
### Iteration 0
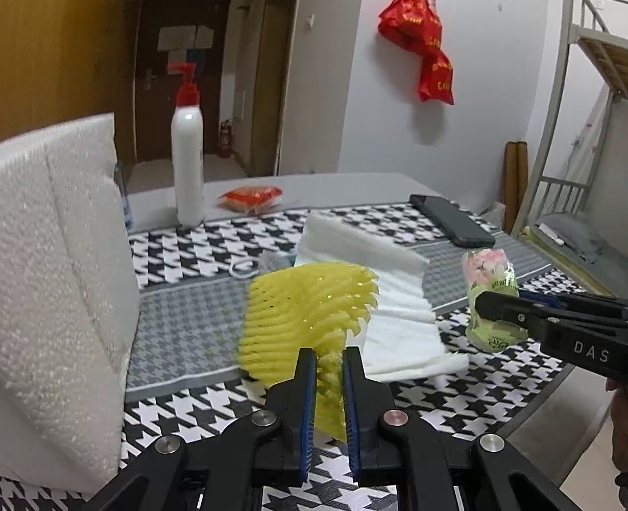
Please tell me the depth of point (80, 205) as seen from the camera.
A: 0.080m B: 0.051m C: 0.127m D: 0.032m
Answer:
C: 0.127m
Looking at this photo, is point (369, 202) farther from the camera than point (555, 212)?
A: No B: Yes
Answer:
A: No
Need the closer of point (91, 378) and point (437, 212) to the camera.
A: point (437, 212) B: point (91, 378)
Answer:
B: point (91, 378)
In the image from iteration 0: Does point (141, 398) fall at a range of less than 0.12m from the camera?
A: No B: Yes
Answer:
A: No

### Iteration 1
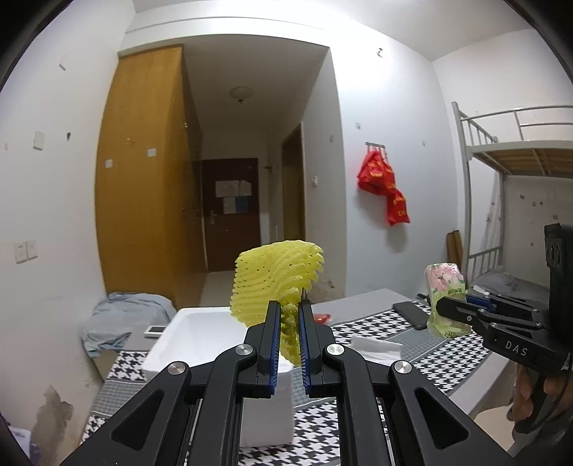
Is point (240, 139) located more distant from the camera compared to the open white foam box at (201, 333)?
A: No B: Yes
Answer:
B: Yes
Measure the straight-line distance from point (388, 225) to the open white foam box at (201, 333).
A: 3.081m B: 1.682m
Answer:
B: 1.682m
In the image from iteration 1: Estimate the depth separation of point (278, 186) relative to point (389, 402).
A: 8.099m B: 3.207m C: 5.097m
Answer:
B: 3.207m
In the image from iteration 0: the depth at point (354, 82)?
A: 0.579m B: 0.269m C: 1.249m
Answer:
C: 1.249m
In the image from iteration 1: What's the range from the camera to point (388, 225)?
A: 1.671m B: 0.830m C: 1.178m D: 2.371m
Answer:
A: 1.671m
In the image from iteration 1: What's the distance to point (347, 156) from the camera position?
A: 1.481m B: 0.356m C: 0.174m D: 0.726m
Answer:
A: 1.481m
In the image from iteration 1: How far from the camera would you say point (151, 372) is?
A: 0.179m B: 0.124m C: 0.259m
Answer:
A: 0.179m
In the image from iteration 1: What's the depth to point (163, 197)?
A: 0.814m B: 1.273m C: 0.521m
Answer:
B: 1.273m
